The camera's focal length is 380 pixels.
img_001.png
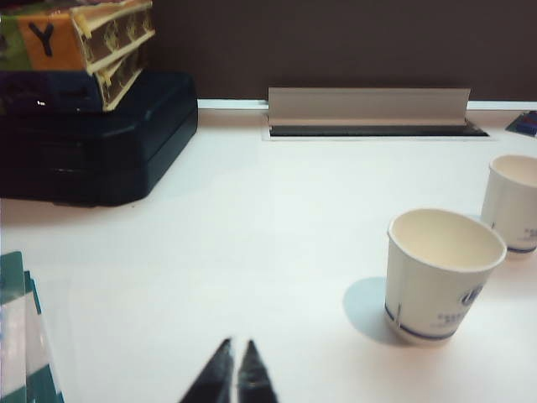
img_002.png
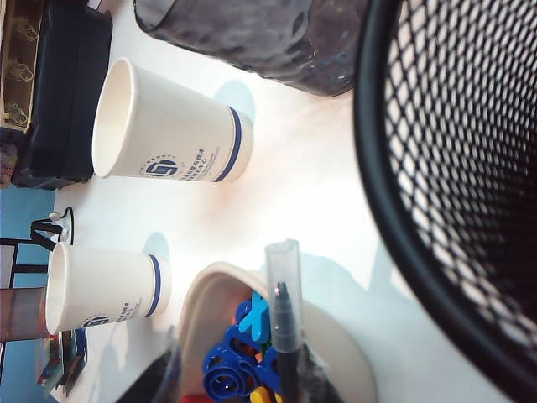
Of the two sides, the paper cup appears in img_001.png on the right.
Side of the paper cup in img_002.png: left.
